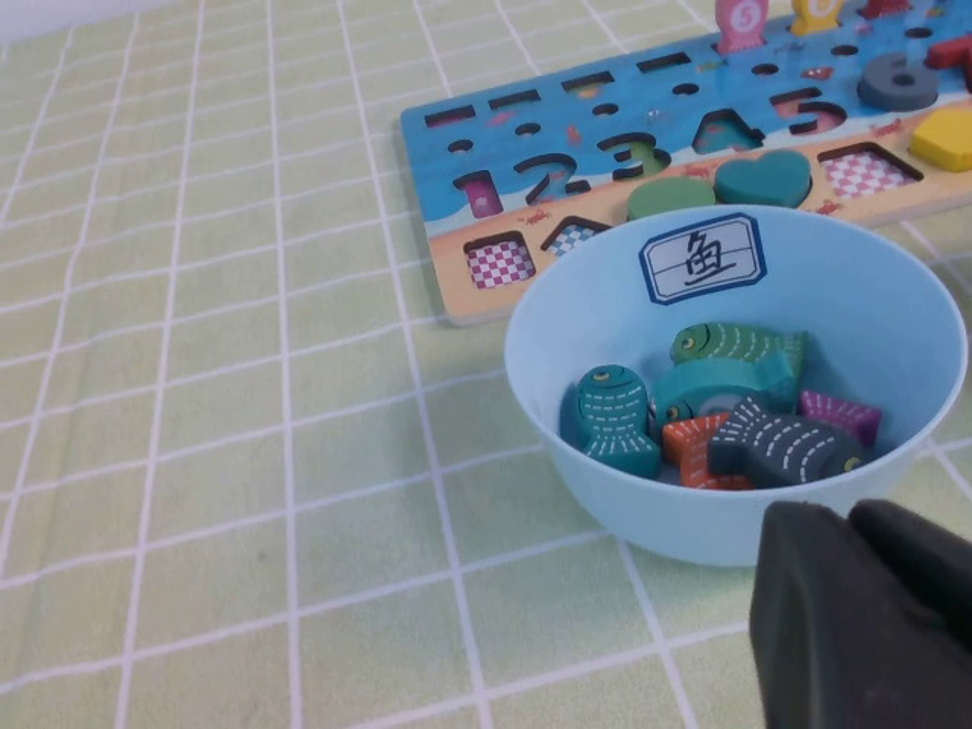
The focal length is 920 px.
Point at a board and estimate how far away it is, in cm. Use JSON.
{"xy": [527, 166], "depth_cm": 42.8}
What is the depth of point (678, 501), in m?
0.218
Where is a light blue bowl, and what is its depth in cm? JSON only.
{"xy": [883, 319], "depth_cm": 26.6}
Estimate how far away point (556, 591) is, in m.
0.250
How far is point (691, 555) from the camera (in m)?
0.239
